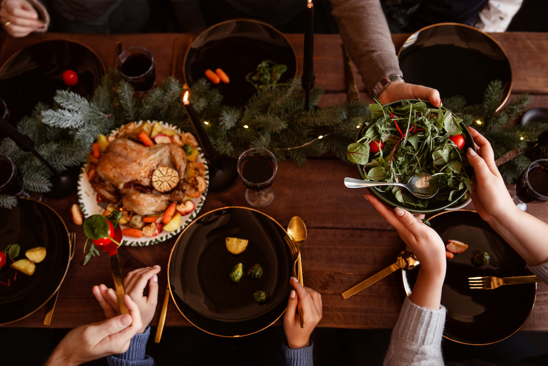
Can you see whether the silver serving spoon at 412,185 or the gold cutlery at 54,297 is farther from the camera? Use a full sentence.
In terms of distance to the camera, between the silver serving spoon at 412,185 and the gold cutlery at 54,297 the larger belongs to the gold cutlery.
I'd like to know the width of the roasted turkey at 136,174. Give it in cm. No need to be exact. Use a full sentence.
The breadth of the roasted turkey at 136,174 is about 16 cm.
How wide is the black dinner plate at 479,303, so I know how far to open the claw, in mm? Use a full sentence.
From the image, the width of the black dinner plate at 479,303 is estimated at 271 mm.
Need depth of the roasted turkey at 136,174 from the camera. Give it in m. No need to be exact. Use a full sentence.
From where the picture was taken, the roasted turkey at 136,174 is about 0.75 m away.
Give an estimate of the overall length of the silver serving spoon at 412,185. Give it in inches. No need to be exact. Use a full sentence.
From one end to the other, the silver serving spoon at 412,185 is roughly 6 in.
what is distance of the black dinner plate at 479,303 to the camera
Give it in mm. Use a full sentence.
The black dinner plate at 479,303 is at a depth of 696 mm.
